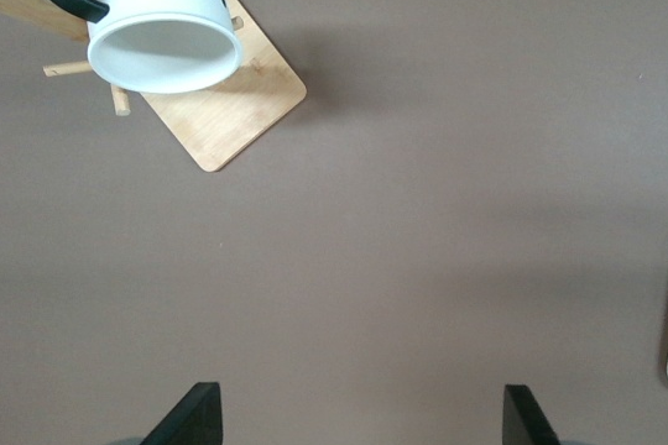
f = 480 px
Q1. Need to align with the cup: what's my horizontal and vertical correction? (in cm) Roughly is fine.
A1. left: 13; up: 18

Q2. After going 20 cm forward, am I still short of the cup?
A2. No.

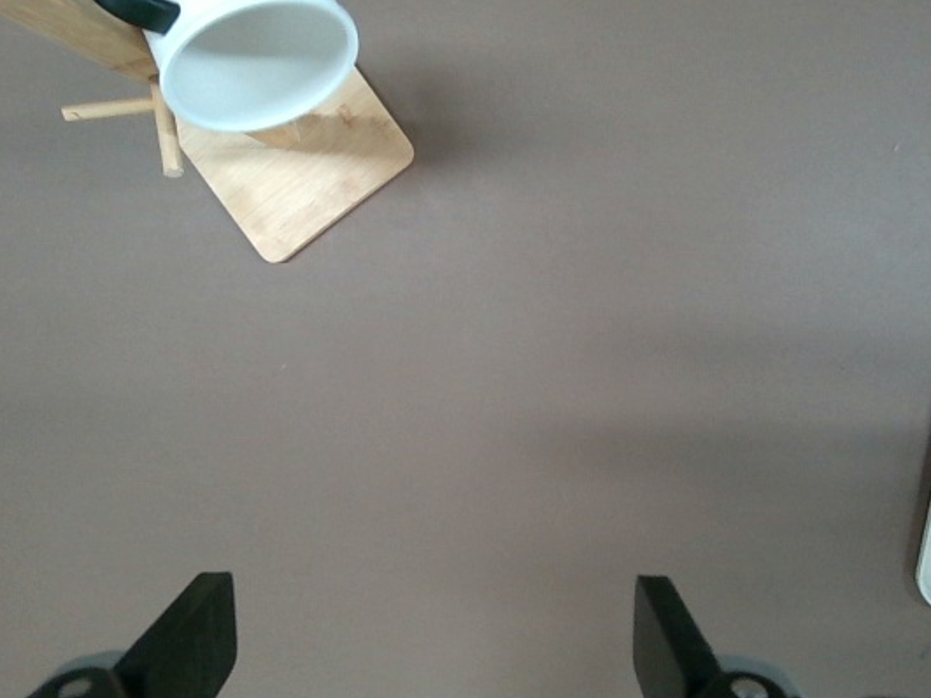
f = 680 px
Q3. Need to align with the black loop handle: what's my horizontal and vertical correction? (in cm) Roughly is fine.
A3. left: 12; up: 19

Q4. After going 30 cm forward, am I still short of the black loop handle?
A4. No.

